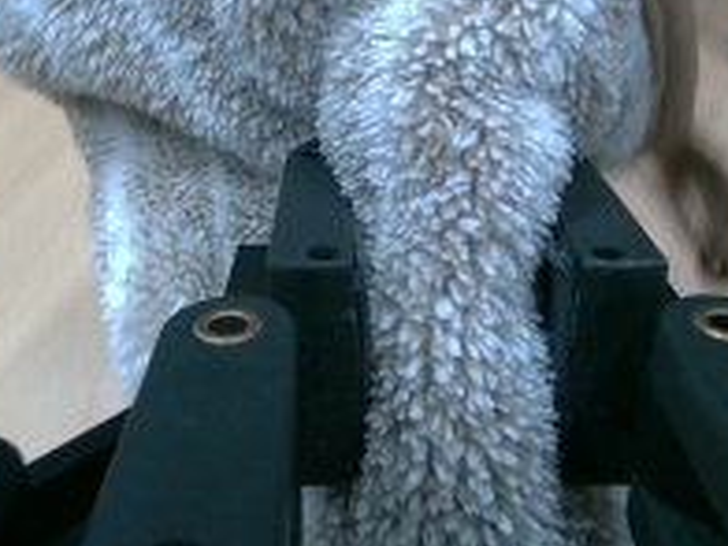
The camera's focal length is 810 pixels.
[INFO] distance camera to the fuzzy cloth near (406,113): 9.2 centimetres
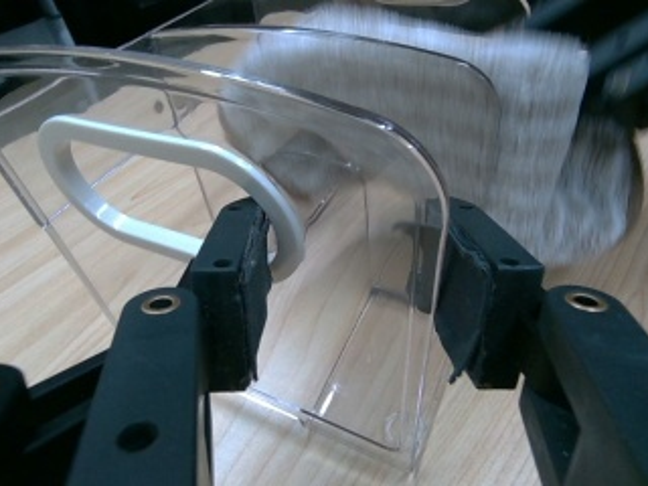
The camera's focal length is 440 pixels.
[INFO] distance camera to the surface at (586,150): 16.4 centimetres
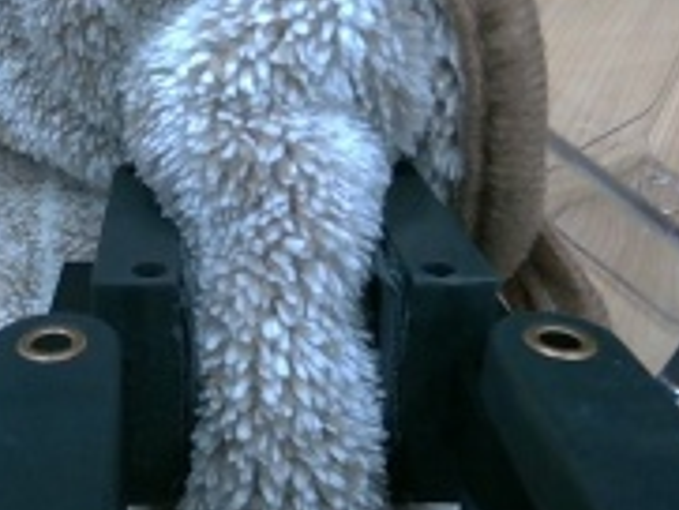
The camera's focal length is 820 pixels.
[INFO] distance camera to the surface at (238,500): 8.4 centimetres
